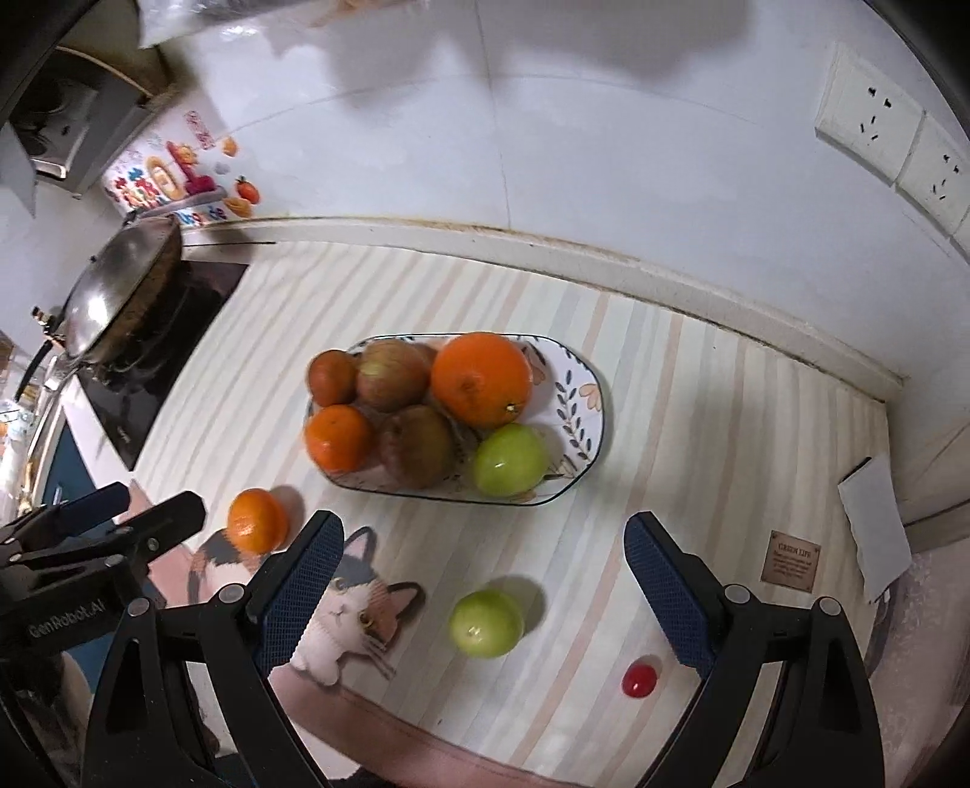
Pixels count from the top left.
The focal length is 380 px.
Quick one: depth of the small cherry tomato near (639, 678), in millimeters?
about 218 millimeters
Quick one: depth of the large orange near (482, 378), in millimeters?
about 275 millimeters
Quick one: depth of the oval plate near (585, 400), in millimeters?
about 317 millimeters
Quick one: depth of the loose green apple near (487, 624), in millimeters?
about 223 millimeters
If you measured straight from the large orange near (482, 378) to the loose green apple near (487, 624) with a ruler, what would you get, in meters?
about 0.175 meters
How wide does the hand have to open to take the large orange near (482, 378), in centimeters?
about 8.1 centimeters
